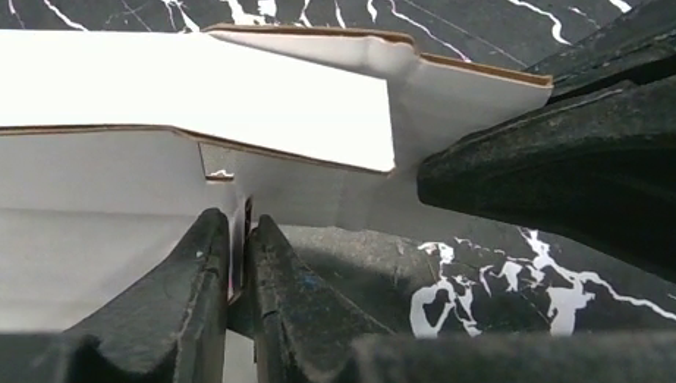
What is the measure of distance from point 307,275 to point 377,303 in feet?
0.258

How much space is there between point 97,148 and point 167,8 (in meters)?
0.085

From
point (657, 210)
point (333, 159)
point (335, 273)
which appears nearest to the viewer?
point (333, 159)

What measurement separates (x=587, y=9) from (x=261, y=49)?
0.562 feet

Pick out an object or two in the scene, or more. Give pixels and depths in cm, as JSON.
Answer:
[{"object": "paper box", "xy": [3, 81], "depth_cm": 9.0}]

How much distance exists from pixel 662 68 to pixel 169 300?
0.079m

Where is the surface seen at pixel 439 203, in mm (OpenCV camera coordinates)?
(20, 2, 131)

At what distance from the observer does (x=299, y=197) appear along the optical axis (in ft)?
0.494

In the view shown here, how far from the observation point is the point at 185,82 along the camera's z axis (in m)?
0.094

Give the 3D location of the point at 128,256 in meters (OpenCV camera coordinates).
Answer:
(-0.058, 0.018, 0.169)

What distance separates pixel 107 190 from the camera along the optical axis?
15.7cm

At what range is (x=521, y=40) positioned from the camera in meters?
0.224

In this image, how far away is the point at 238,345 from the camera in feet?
0.543

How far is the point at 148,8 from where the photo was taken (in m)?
0.203

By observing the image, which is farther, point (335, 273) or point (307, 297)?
point (335, 273)

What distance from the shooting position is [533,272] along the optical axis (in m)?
0.192

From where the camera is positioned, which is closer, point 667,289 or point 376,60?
point 376,60

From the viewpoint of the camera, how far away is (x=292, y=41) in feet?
0.331
